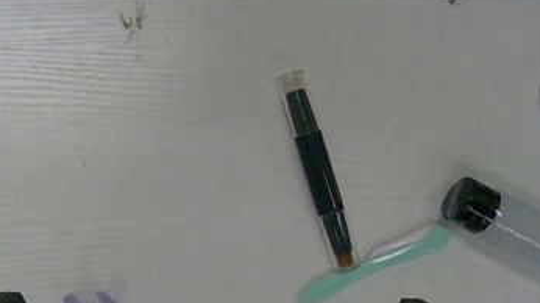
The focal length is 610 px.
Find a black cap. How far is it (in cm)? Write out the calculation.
Pixel: (473, 202)
Edge pixels: (448, 192), (494, 217)
Size in the image = √((494 - 448)² + (217 - 192)²) = 52 px
True size ≈ 3.0 cm
Depth = focal length × true size / size in the image = 610 × 3.0 / 52 = 35.2 cm
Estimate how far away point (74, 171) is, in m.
0.345
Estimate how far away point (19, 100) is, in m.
0.338
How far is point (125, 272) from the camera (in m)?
0.352
